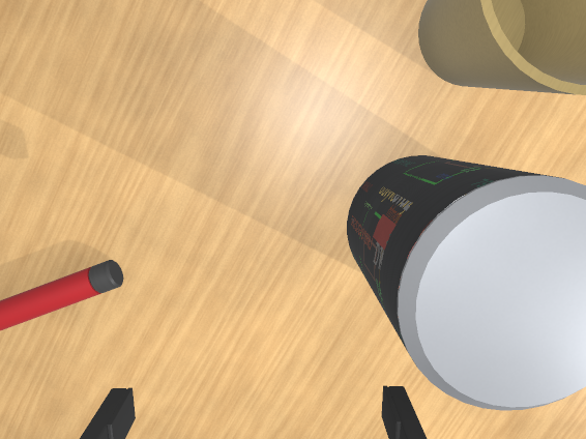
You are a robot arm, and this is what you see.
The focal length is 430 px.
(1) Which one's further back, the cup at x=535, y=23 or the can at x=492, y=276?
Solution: The cup.
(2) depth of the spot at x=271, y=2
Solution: 20.7 cm.
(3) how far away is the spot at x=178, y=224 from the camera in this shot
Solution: 22.8 cm.
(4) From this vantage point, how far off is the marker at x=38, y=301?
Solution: 21.9 cm.
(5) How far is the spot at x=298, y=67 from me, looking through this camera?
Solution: 21.3 cm.
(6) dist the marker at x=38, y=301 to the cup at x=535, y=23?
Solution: 28.0 cm.
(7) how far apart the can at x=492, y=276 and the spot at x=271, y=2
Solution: 16.3 cm.
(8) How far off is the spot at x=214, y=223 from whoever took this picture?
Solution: 22.8 cm.
